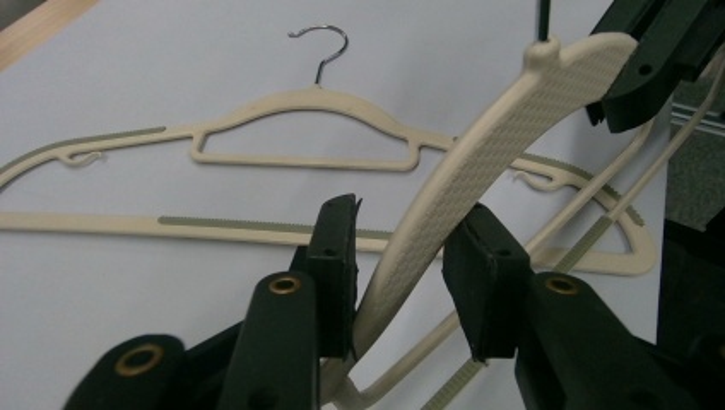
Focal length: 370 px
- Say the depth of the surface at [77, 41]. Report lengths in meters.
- 0.324 meters
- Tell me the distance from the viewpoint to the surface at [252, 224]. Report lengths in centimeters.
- 22.4 centimeters
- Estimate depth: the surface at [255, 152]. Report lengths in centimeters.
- 25.3 centimeters
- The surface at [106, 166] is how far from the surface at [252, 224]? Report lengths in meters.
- 0.119 meters
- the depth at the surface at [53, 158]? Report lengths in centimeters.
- 25.6 centimeters
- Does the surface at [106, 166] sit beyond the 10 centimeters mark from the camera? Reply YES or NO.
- YES
